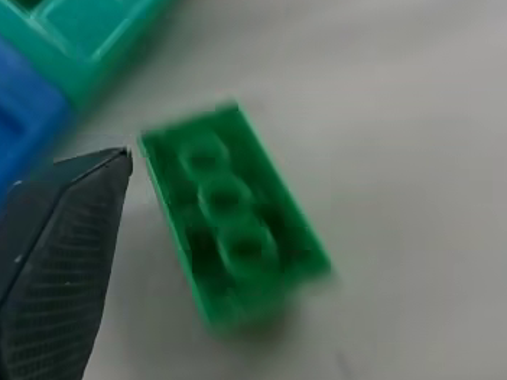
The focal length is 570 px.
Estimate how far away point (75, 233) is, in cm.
7.5
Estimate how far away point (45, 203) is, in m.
0.072
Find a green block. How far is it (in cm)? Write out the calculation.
Position in the image: (231, 213)
Edges: (174, 237), (290, 194)
Size in the image = sqrt((290 - 174)**2 + (237 - 194)**2) = 124 px
True size ~ 3.2 cm
Depth = focal length * true size / size in the image = 570 * 3.2 / 124 = 14.7 cm
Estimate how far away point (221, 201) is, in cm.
14.9
